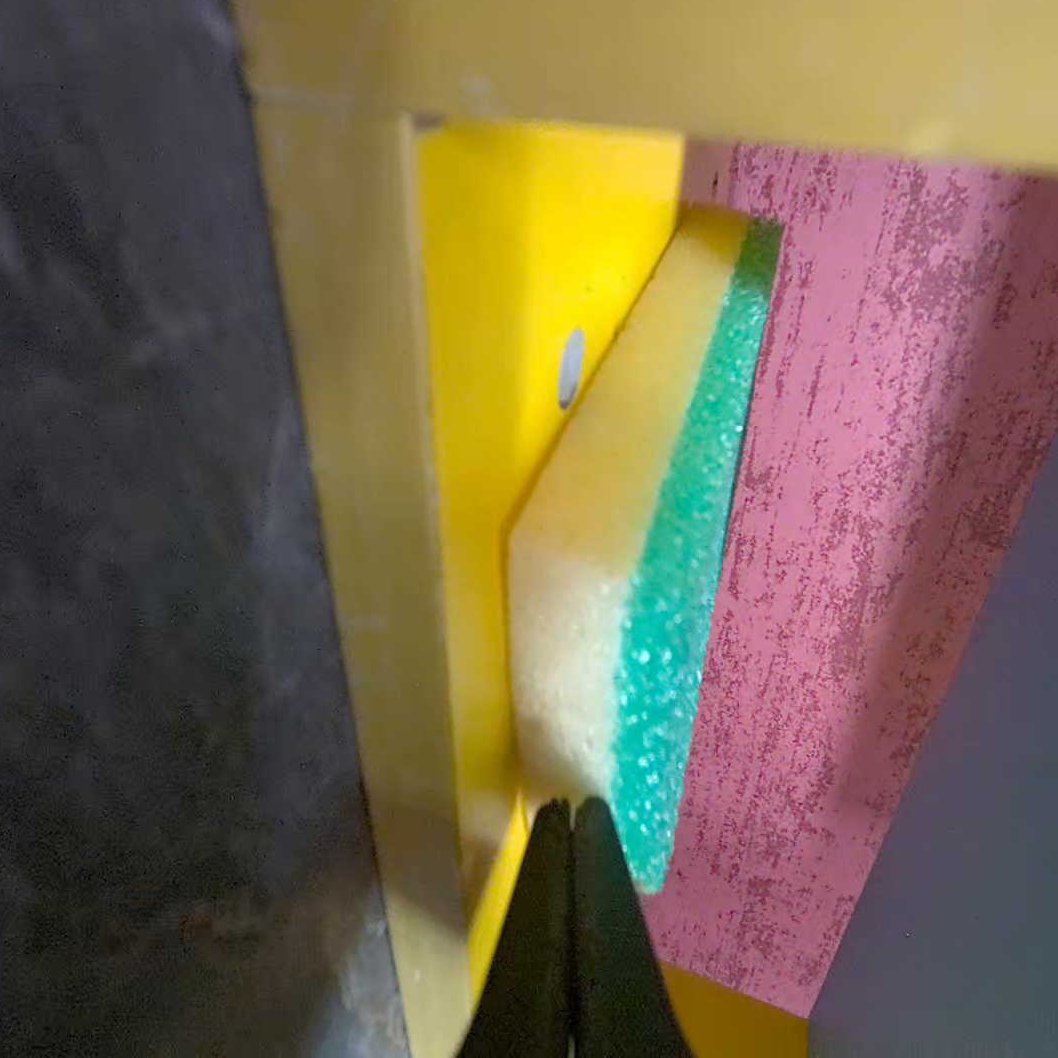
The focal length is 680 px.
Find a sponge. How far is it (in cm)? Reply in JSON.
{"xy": [615, 555], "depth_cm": 7.1}
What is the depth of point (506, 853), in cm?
9.7
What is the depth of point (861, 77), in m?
0.034
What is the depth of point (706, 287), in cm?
12.3
